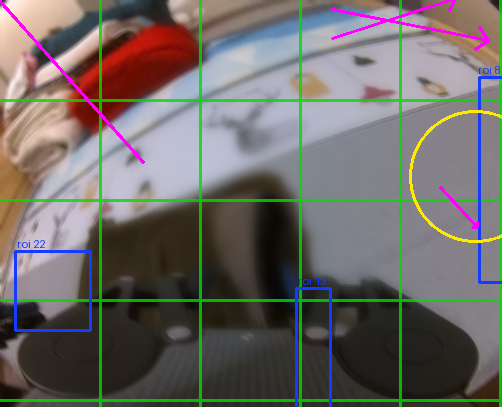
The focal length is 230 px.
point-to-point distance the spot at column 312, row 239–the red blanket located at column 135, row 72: 841 mm.
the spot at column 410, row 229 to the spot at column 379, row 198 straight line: 54 mm.
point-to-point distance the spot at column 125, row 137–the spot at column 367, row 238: 701 mm.
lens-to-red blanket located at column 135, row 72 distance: 676 mm.
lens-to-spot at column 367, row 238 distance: 223 mm.
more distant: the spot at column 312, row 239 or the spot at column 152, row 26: The spot at column 152, row 26.
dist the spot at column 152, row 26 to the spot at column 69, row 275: 971 mm.
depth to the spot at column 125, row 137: 632 mm.
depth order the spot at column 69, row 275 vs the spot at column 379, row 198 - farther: The spot at column 69, row 275.
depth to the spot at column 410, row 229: 206 mm.
